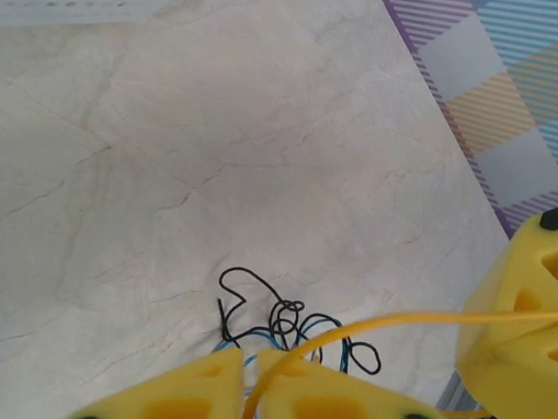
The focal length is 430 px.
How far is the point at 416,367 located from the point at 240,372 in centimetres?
32.0

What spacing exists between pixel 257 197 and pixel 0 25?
7.07 inches

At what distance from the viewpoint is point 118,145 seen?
24.1cm

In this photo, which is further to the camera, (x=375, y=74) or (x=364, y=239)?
(x=375, y=74)

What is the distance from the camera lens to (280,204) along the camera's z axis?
316 millimetres

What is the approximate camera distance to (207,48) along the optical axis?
32.0cm

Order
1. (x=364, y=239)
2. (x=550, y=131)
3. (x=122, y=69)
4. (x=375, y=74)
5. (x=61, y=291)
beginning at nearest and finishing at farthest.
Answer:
(x=61, y=291) < (x=122, y=69) < (x=364, y=239) < (x=375, y=74) < (x=550, y=131)

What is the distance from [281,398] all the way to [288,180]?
26.7 centimetres

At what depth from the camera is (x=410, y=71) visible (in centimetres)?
56.5

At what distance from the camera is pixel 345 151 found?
1.308ft

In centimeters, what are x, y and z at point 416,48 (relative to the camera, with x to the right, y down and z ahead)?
(20.1, -23.7, 64.7)

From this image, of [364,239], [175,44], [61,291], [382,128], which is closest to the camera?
[61,291]

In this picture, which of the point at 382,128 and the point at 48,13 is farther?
the point at 382,128

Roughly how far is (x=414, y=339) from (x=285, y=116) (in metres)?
0.216

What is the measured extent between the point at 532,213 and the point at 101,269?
61.1 cm

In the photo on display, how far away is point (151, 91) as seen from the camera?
0.889ft

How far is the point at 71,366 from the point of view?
18.7cm

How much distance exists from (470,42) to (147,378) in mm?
599

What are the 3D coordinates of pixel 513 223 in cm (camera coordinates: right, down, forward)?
(33.9, 2.0, 64.6)

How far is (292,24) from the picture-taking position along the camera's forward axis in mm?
413

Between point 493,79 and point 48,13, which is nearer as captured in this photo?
point 48,13

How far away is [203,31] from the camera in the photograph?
1.060ft

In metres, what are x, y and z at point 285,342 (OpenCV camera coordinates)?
(0.004, 0.084, 0.274)
